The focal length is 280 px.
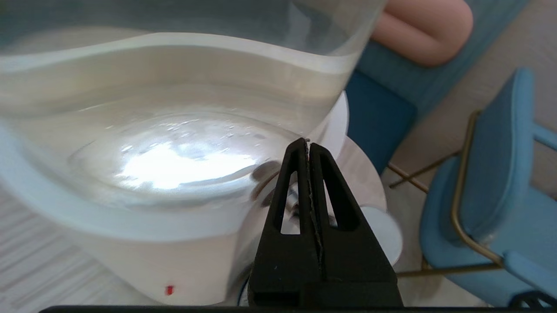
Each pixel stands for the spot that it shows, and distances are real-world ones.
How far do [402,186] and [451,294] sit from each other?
0.497m

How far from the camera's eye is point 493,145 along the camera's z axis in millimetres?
655

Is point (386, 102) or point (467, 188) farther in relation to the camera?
point (386, 102)

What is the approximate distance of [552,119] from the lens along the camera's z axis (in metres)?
0.914

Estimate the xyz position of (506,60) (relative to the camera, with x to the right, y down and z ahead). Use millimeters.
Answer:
(721, -318, 883)

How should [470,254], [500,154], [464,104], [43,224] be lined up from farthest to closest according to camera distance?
[464,104] > [470,254] > [500,154] > [43,224]

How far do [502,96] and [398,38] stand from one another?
1.241 feet

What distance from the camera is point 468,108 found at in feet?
3.404

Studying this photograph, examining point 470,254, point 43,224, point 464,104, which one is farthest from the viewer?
point 464,104

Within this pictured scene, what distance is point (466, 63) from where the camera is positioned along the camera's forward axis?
36.44 inches

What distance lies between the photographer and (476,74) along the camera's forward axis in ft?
3.121

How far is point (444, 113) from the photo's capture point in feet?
3.593

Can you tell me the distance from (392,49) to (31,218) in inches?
42.13

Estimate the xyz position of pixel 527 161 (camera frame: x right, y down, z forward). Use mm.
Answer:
(482, 0, 542)

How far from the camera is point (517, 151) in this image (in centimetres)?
55.1

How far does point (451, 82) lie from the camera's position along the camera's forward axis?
99.0 cm

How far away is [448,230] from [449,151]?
0.566m

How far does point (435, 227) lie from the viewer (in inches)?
33.90

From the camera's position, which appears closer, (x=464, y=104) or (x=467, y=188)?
(x=467, y=188)

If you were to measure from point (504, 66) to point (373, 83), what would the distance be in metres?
0.420

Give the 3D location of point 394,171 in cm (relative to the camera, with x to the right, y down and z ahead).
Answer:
(58.3, 5.0, 142.1)

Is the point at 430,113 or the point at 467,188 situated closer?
the point at 467,188

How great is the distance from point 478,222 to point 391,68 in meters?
0.663
